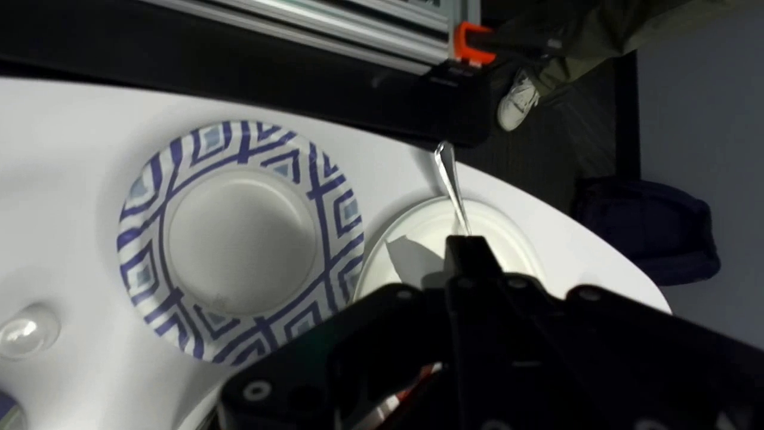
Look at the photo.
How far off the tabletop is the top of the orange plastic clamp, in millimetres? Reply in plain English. Its top is 46 millimeters up.
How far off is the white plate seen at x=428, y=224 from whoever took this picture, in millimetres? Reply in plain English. It's roughly 369 millimeters from the lens.
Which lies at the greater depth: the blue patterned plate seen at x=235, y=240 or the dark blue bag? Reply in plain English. The dark blue bag is deeper.
